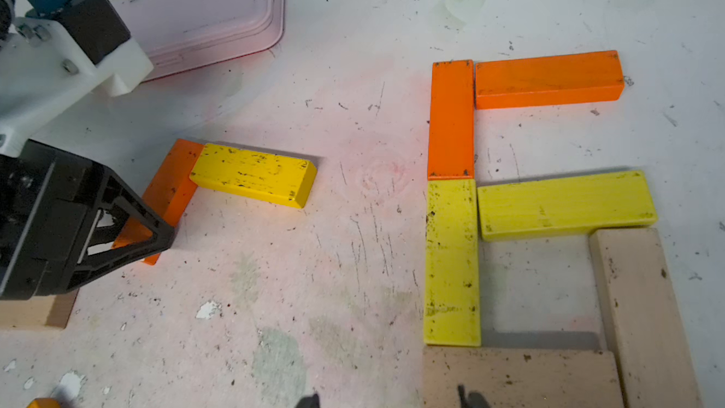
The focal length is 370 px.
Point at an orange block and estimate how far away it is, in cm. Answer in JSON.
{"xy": [573, 78], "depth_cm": 23.9}
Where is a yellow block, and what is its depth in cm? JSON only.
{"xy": [566, 205], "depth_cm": 20.6}
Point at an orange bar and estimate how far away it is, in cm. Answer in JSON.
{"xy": [449, 157], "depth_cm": 23.3}
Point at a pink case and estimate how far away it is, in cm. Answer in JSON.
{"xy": [206, 18], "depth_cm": 31.6}
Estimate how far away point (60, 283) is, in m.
0.18
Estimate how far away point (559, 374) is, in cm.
17.3
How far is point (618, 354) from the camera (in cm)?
17.4
